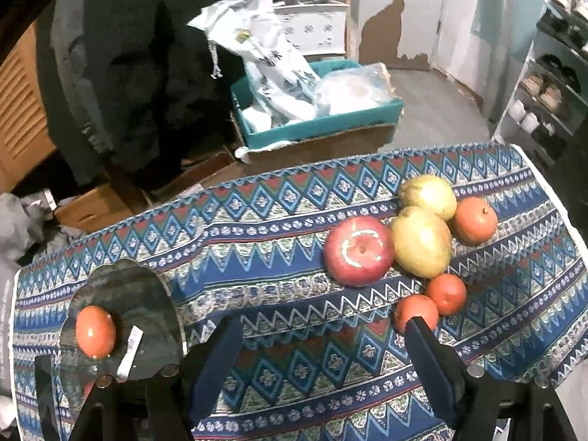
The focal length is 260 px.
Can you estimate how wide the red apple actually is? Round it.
The breadth of the red apple is about 7 cm.

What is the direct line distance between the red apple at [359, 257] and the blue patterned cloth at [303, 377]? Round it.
The blue patterned cloth lies at a distance from the red apple of about 13 cm.

